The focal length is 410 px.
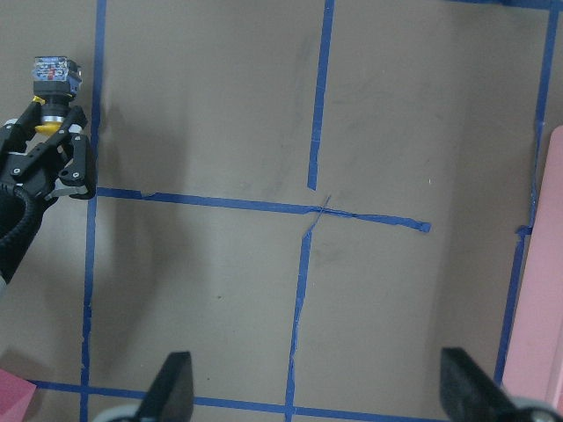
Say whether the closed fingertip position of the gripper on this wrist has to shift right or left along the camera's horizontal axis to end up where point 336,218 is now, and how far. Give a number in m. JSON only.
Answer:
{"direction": "right", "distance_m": 0.047}

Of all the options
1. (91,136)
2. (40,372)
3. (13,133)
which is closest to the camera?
(13,133)

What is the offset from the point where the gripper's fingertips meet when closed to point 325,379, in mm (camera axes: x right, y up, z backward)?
(38, -136, -312)

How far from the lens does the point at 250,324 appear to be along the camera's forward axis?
467 mm

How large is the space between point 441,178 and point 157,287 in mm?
339

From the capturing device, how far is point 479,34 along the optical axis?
1.406ft

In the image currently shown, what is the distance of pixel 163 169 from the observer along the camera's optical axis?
45.0cm

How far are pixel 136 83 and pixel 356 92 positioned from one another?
0.237 meters

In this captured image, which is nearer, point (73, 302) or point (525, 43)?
point (525, 43)

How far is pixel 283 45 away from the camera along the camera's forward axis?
43.3 cm

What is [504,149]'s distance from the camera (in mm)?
441

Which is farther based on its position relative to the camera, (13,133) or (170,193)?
(170,193)

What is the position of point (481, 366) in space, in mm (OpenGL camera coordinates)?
(229, -177, -468)

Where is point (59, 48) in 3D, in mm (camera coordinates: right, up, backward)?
(-240, 177, -438)

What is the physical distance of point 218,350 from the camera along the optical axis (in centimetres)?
47.1

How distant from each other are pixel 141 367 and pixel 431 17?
50.4 cm

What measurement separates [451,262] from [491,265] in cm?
4.4

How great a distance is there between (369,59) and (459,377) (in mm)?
374

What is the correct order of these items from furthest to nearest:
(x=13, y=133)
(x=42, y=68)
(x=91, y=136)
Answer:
1. (x=91, y=136)
2. (x=42, y=68)
3. (x=13, y=133)

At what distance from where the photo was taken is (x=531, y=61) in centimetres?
43.0

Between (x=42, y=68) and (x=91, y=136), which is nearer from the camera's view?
(x=42, y=68)

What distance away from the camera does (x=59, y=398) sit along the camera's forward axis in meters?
0.481

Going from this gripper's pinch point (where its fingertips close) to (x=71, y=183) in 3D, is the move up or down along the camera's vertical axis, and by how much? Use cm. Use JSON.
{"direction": "up", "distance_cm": 8.3}

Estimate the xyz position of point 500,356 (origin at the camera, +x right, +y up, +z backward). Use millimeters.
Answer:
(249, -165, -466)

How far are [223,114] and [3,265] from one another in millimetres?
247

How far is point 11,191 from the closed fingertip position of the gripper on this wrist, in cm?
29.1

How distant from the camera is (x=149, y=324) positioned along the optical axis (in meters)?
0.469
